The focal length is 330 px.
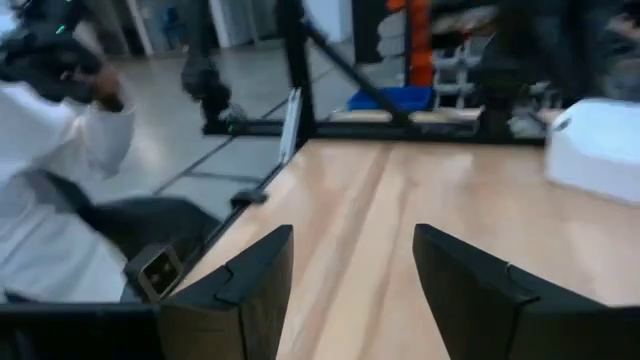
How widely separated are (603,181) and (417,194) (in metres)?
0.229

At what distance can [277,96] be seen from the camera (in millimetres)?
3835

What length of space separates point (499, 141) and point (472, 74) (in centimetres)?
13.1

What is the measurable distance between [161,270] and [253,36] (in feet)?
18.583

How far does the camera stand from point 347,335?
11.52 inches

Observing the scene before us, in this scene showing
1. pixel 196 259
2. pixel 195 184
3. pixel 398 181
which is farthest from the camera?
pixel 195 184

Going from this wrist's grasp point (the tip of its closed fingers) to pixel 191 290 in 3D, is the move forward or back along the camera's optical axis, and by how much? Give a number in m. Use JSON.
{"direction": "back", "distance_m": 0.047}

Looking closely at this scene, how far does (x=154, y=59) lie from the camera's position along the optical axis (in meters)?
4.865

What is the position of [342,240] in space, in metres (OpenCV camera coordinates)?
(0.025, 0.074, 0.406)

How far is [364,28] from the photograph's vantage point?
4.306 meters

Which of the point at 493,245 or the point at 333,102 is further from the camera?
the point at 333,102

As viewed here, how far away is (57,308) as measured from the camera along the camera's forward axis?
0.035m

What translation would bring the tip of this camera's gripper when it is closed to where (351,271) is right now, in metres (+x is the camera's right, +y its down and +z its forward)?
(0.022, 0.081, 0.249)

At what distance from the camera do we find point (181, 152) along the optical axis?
8.839 ft

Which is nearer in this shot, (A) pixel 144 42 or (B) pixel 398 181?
(B) pixel 398 181

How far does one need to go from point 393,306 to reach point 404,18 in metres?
2.561

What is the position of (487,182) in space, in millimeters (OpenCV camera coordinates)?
(243, 1, 473)

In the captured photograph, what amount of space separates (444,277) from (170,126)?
11.812 ft

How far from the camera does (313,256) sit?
38.8 centimetres

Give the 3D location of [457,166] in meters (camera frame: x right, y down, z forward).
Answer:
(0.219, -0.025, 0.523)

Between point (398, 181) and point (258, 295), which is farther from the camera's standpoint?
point (398, 181)

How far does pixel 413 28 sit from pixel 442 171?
7.277 ft

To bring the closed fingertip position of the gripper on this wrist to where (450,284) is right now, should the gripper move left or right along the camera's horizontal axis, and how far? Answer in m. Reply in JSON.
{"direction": "right", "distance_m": 0.022}

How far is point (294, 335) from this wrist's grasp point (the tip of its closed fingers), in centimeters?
23.0

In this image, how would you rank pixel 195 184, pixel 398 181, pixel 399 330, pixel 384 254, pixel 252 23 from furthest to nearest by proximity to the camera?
pixel 252 23
pixel 195 184
pixel 398 181
pixel 384 254
pixel 399 330

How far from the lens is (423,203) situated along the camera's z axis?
0.450 m

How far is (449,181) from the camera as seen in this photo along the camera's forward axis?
0.489m
